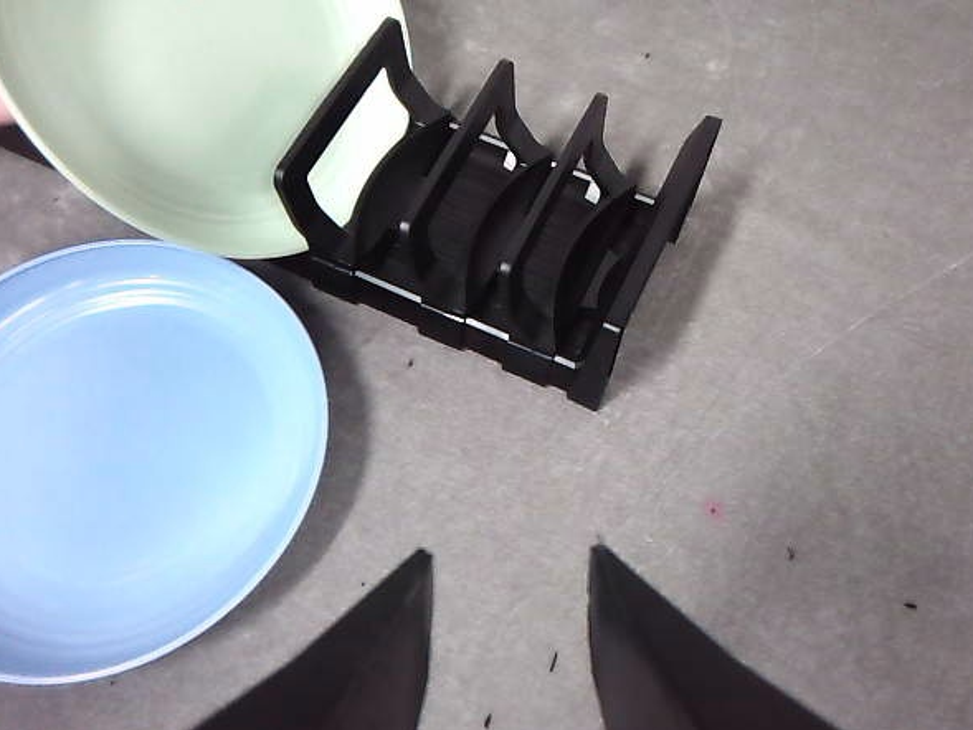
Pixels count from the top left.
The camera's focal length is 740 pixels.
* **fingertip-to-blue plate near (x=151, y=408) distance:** 28.1cm.
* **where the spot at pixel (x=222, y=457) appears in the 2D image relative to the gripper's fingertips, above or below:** Above.
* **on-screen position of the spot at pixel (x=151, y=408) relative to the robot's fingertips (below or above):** Above.
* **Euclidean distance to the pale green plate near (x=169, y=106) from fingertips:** 31.1cm.
